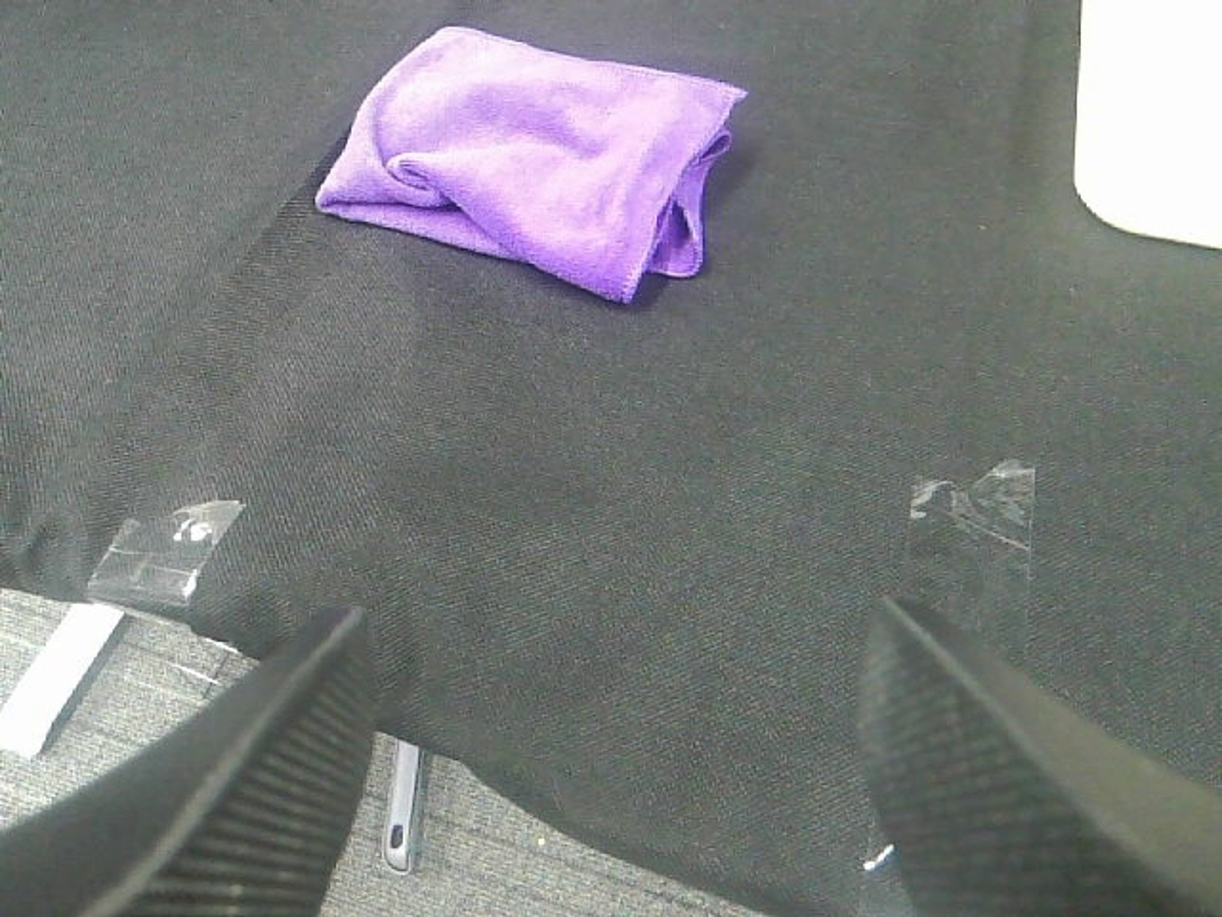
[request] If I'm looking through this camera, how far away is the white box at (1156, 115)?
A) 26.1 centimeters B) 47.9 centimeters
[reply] B)
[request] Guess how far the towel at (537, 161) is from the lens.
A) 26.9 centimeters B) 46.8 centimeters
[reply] B)
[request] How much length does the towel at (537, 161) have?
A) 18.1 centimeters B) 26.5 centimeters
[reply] A)
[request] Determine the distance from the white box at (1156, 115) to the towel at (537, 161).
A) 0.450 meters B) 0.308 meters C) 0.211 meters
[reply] B)
